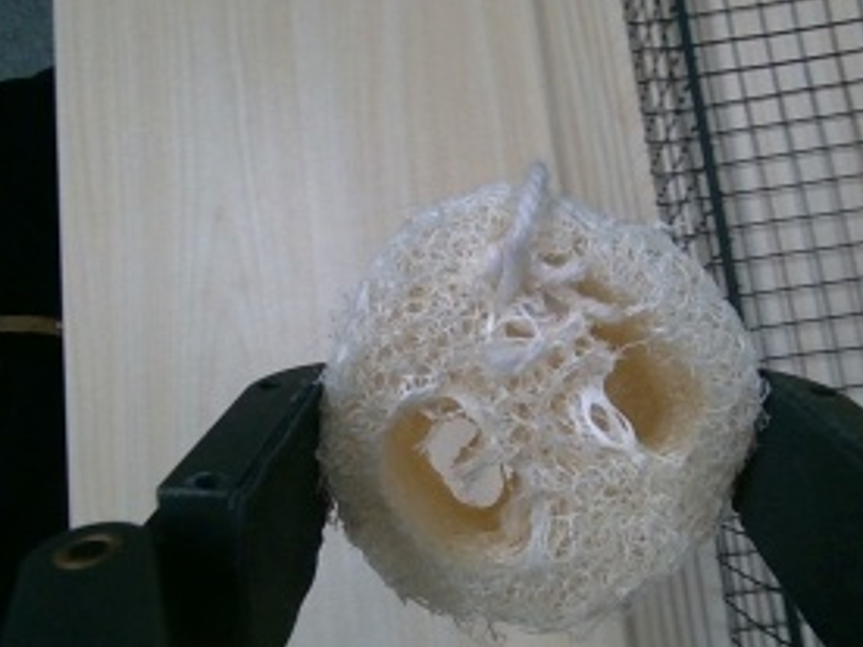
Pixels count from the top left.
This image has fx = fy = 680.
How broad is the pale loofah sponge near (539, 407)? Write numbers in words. Five centimetres.
